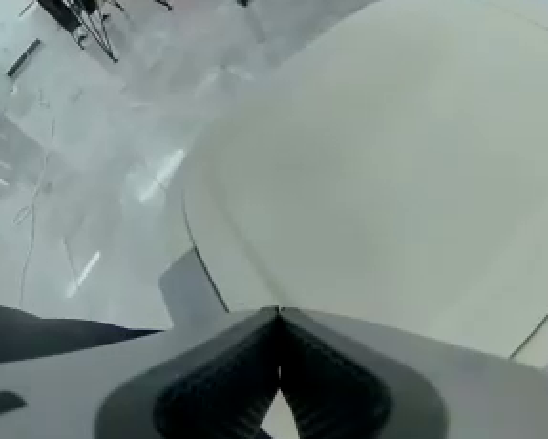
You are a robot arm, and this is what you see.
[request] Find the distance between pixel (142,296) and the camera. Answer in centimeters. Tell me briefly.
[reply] About 70.4 cm from the camera.
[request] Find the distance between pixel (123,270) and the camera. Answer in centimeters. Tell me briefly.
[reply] About 76.3 cm from the camera.
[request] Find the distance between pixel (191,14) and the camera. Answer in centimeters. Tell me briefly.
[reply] About 120.4 cm from the camera.
